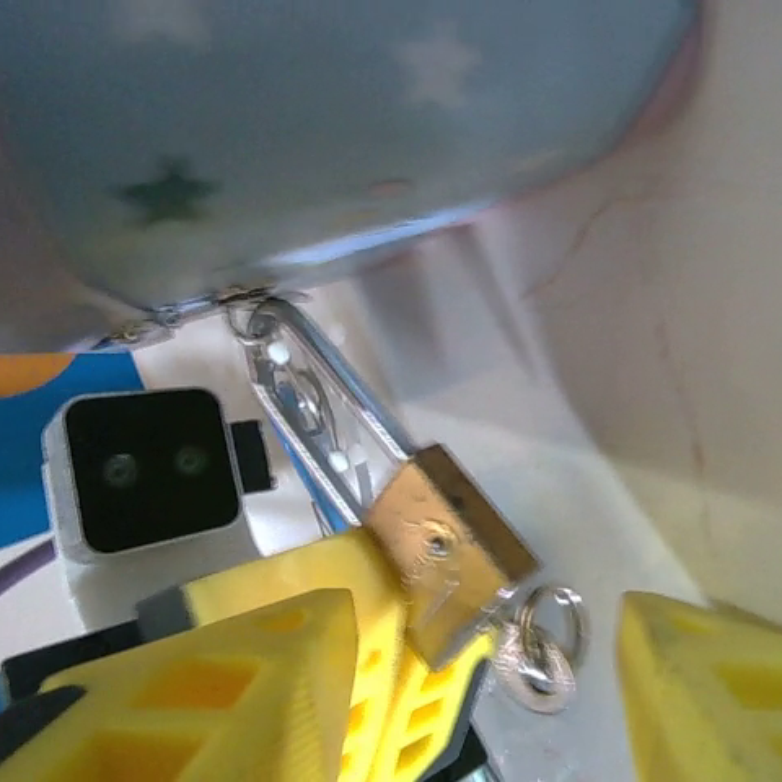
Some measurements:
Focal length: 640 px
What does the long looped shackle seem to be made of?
Shiny silver metal

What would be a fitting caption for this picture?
Yellow gripper fingers work around a lock beneath a star-patterned item.

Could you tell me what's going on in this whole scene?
A brass-coloured padlock with a long shackle is next to yellow gripper fingers, with a metal ring and a round tag close by. Above it hangs a greyish-blue surface decorated with stars, and to the left is a pale device with a black face and two lens-like circles. The background is mostly a pale surface, with some blue and orange at the left edge.

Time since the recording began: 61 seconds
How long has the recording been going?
61 seconds

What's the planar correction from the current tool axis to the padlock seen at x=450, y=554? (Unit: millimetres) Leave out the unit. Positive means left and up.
+6, +5

